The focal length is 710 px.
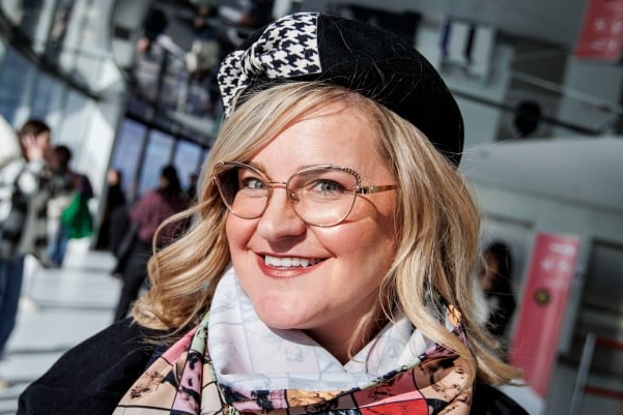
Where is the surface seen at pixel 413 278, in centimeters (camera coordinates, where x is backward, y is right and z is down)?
(-134, 19, 13)

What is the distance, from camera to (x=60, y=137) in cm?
489

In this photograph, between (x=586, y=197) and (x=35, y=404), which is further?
(x=586, y=197)

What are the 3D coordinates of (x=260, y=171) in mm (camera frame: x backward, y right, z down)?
(-1252, -89, -64)

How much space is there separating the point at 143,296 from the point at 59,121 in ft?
13.3

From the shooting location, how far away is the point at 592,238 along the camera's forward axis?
1674cm

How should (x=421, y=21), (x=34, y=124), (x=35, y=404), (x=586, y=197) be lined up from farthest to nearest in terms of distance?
(x=586, y=197) → (x=34, y=124) → (x=421, y=21) → (x=35, y=404)

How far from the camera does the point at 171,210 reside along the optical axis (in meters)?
4.16

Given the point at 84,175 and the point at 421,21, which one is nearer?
the point at 421,21

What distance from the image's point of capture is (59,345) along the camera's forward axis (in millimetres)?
5811

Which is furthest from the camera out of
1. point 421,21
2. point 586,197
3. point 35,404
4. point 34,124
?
point 586,197

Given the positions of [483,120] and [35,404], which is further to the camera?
[483,120]

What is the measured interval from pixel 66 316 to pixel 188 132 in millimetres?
3576

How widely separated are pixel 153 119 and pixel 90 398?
2.99m

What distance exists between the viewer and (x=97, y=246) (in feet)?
16.2

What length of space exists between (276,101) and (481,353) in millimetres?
669

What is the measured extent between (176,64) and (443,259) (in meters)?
2.77

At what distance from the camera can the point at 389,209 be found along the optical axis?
4.22ft

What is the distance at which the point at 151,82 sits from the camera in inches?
161

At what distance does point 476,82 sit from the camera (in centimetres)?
422

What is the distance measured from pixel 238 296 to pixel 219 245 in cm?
17

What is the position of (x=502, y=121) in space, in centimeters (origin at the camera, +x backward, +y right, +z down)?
(-504, 136, -61)

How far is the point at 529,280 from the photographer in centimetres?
624
